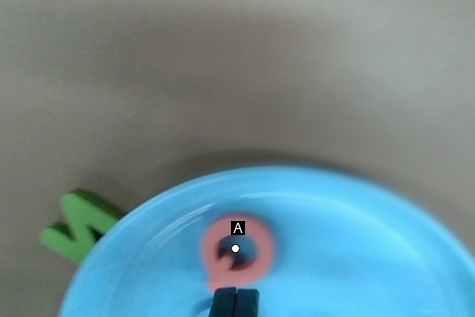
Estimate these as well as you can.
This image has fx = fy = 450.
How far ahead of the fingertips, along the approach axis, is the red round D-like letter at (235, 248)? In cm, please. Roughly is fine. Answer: Still 4 centimetres.
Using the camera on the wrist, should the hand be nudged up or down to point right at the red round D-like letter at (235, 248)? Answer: Shift up.
